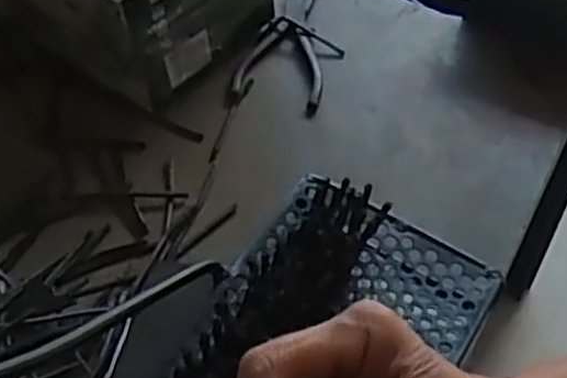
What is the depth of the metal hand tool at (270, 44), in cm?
69.2
